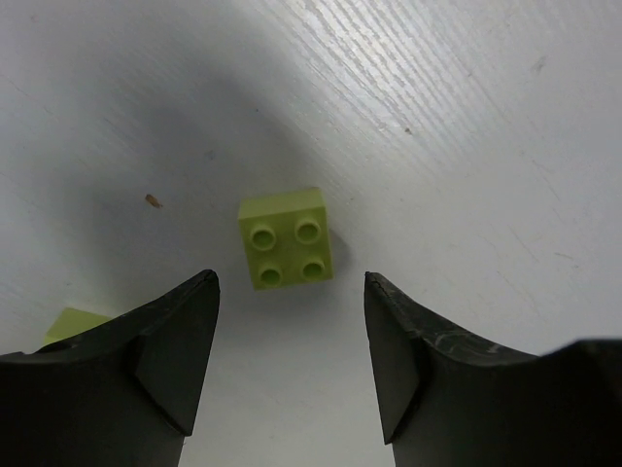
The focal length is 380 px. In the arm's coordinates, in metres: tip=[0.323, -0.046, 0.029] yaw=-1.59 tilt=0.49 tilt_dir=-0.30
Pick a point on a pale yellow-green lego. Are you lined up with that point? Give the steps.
Pale yellow-green lego: pixel (284, 238)
Where the gripper would land: (290, 280)
Gap right in the image ≈ -0.002 m
Gap up in the image ≈ 0.019 m
Image right, in the arm's axes = (cos(yaw), sin(yaw)) = (cos(-1.59), sin(-1.59)) = (-0.019, -1.000)
Image up, in the arm's axes = (-sin(yaw), cos(yaw)) = (1.000, -0.019)
Move = gap right × image right + gap up × image up = -0.002 × (-0.019, -1.000) + 0.019 × (1.000, -0.019) = (0.019, 0.002) m
Target = tip + move = (0.323, -0.046) + (0.019, 0.002) = (0.342, -0.044) m
Distance to move = √(0.019² + 0.002²) = 0.019 m
Lined up (within 0.02 m)? 0.019 < 0.02, so yes
